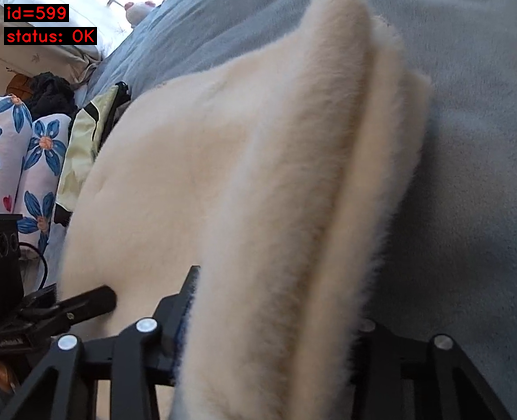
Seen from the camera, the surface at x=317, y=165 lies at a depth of 3 in.
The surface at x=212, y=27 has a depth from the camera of 14 in.
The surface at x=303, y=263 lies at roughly 3 in from the camera.
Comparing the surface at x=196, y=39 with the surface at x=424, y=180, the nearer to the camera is the surface at x=424, y=180.
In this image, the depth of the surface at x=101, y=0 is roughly 34 in.
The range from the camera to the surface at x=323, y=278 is 3 in.
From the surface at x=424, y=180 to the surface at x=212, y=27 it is 15 in.
